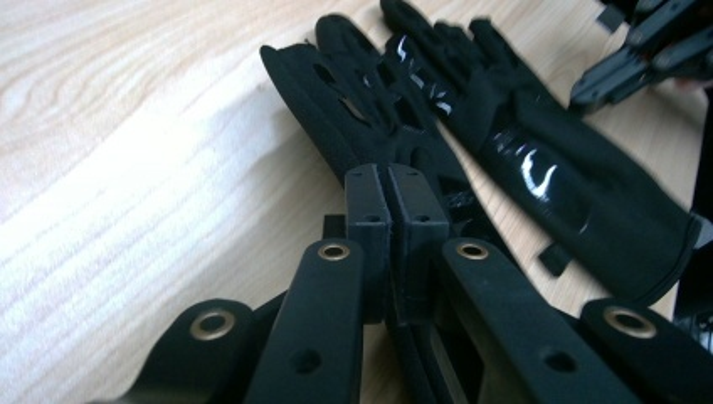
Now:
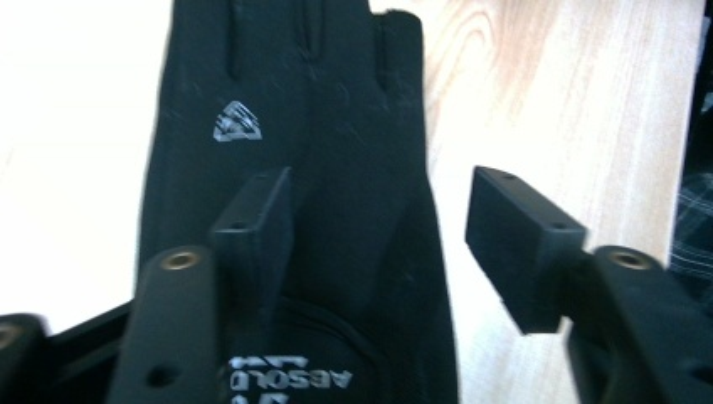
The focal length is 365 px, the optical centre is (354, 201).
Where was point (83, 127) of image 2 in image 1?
[210, 93]
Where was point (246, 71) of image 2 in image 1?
[359, 97]
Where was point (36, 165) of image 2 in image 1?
[162, 109]
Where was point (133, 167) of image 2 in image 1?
[244, 139]
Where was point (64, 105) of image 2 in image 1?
[199, 71]
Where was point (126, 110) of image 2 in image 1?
[249, 93]
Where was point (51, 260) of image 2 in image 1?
[153, 192]
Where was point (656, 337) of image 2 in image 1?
on the gripper
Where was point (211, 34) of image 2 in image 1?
[339, 59]
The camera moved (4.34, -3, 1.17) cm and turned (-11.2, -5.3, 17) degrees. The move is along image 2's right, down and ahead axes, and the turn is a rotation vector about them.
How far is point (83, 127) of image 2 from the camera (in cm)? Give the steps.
In image 1: (210, 93)
Lens distortion: small
Without the rotation = (210, 93) rotated by (11.2, 5.3, -17) degrees = (203, 62)
Parallax in x = 203 - 83 = 120 px
Pixels from centre = 203 - 354 = -151 px
Depth = (focal length × move right - pixels from centre × move ahead) / parallax = (365 × 4.34 - (-151) × 1.17) / 120 = (1584.1 - (-176.67)) / 120 = 1760.77 / 120 = 14.7 cm
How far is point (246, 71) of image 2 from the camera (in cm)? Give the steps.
In image 1: (359, 97)
Lens distortion: small
Without the rotation = (359, 97) rotated by (11.2, 5.3, -17) degrees = (350, 13)
Parallax in x = 350 - 246 = 104 px
Pixels from centre = 350 - 354 = -4 px
Depth = (focal length × move right - pixels from centre × move ahead) / parallax = (365 × 4.34 - (-4) × 1.17) / 104 = (1584.1 - (-4.68)) / 104 = 1588.78 / 104 = 15.3 cm
